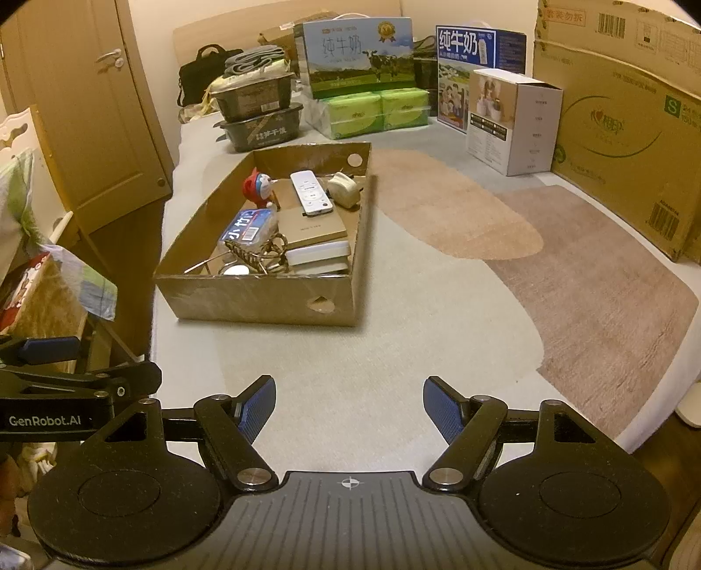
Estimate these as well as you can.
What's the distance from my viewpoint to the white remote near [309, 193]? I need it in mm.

Close to 472 mm.

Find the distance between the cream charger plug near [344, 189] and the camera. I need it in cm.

Maybe 43.7 cm.

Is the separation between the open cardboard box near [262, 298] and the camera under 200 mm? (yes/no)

no

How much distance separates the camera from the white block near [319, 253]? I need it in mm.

The white block near [319, 253] sits about 316 mm away.

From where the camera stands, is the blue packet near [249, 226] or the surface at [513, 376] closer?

It looks like the surface at [513, 376] is nearer.

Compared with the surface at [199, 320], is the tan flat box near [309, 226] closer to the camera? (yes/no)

no

